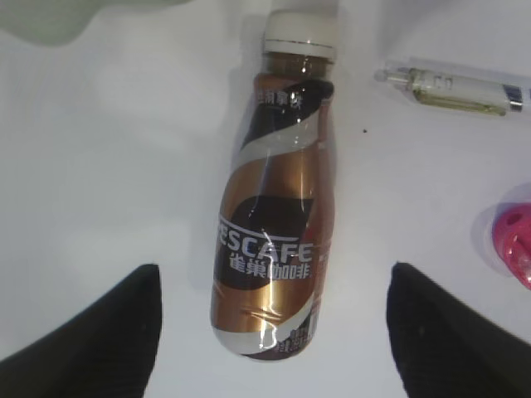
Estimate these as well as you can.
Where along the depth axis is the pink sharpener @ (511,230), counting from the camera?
Roughly 20.4 cm
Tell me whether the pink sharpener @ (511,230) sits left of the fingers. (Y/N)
N
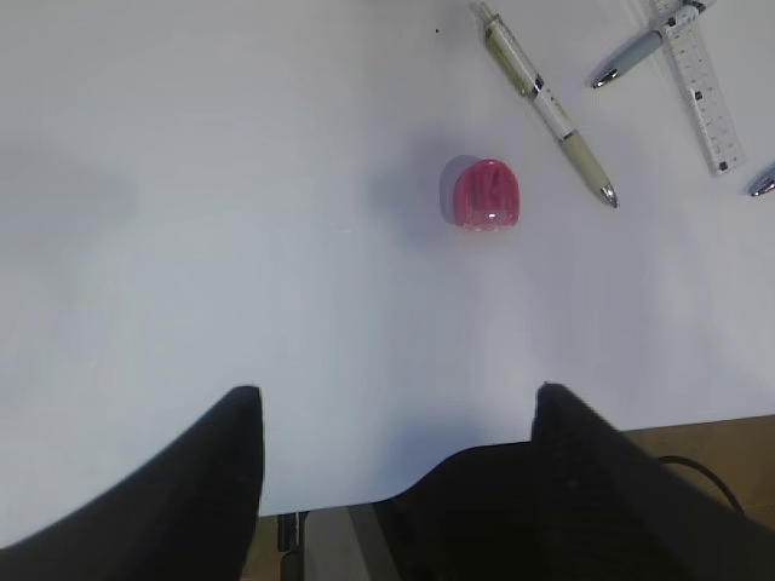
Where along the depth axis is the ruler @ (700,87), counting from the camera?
Roughly 39.1 cm
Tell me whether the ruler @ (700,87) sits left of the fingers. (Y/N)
N
